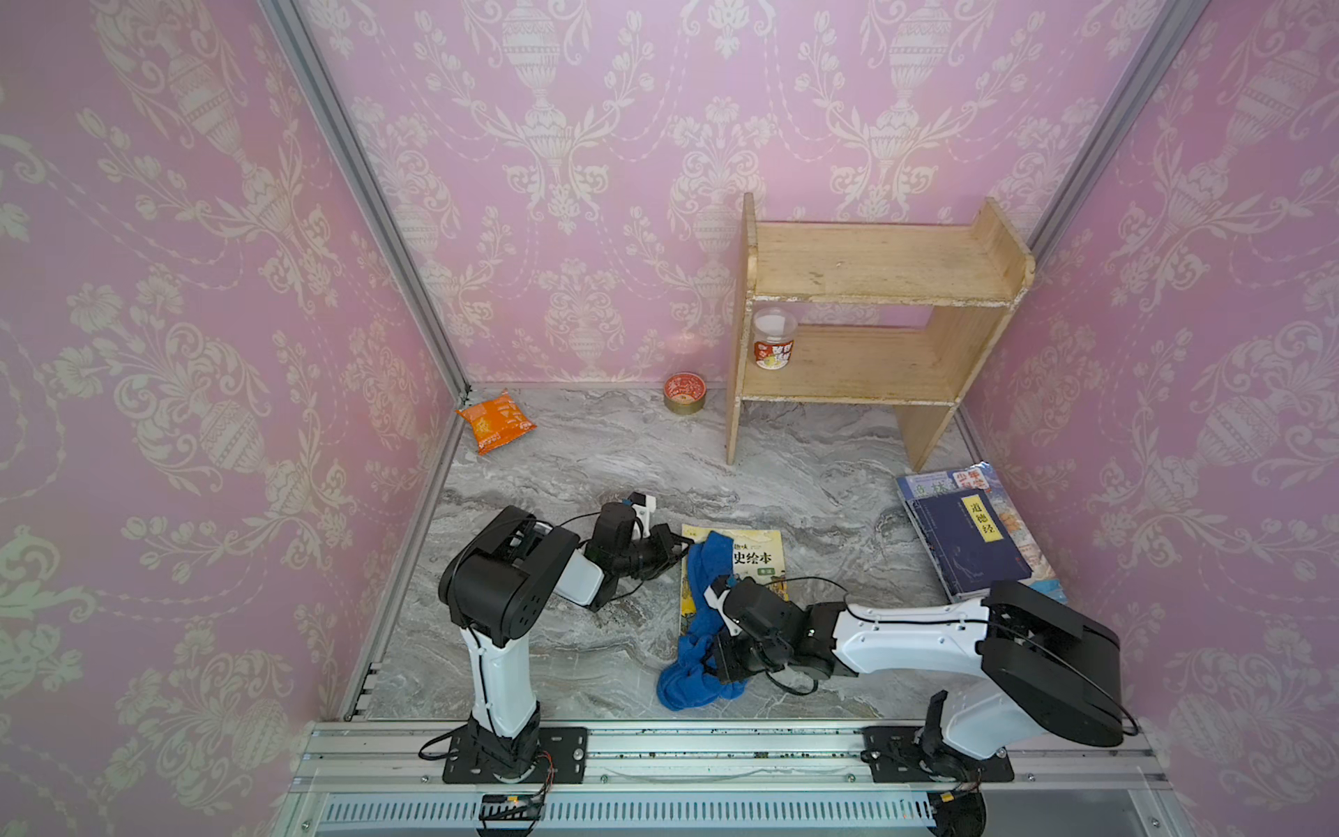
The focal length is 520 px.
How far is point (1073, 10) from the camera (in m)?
0.720
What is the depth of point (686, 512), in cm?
101.2
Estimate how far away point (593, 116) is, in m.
0.827
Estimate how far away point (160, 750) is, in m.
0.555
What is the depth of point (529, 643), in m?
0.847
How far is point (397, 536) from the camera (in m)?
1.015
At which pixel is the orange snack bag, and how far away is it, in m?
(496, 422), 1.115 m
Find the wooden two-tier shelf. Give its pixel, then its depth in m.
(986, 266), 0.810 m
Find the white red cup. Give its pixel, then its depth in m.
(774, 328), 0.949 m
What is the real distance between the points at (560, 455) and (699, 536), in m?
0.355
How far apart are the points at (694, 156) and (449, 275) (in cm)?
54.3
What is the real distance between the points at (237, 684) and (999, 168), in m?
1.361
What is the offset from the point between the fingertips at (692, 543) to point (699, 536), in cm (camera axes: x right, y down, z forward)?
1.4, -1.4, 0.3
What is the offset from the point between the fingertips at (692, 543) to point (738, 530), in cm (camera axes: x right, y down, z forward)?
8.9, -1.9, 2.7
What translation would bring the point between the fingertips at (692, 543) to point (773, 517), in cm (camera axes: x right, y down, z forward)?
16.0, -4.1, 5.0
